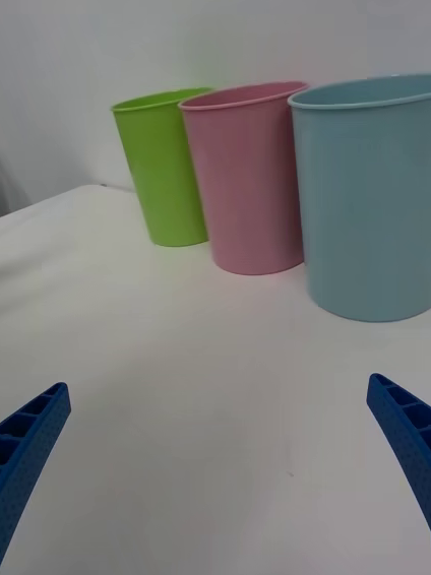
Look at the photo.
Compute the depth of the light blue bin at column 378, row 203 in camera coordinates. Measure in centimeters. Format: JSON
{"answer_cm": 35.5}
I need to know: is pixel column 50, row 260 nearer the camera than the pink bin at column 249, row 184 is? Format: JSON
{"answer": false}
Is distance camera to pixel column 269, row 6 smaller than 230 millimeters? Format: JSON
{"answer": false}
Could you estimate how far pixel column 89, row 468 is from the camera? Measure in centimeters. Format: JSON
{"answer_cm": 33.0}
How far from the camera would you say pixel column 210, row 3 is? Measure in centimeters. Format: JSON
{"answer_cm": 57.2}
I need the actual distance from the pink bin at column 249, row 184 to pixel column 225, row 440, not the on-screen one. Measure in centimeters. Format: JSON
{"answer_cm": 28.8}
